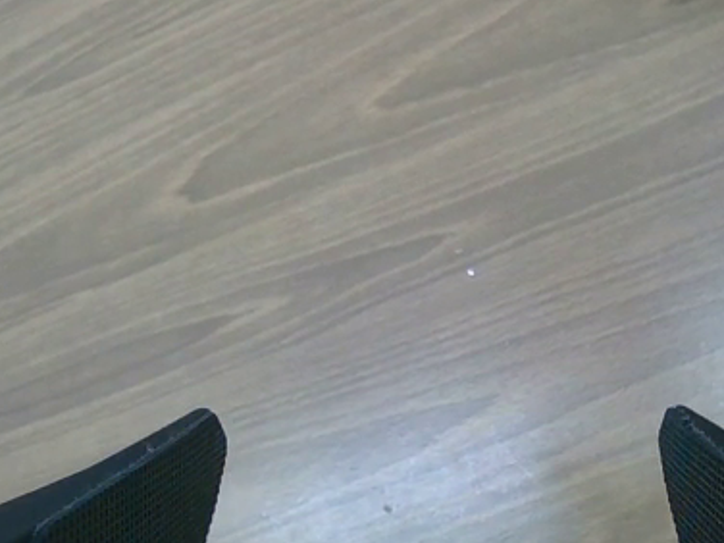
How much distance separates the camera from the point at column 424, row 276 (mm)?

About 324mm

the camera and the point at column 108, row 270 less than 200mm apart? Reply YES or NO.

NO

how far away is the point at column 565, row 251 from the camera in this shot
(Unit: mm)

About 301mm

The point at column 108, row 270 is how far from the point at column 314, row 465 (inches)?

About 5.9in

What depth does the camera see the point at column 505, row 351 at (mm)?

About 301mm

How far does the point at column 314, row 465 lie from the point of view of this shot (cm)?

About 32.3cm

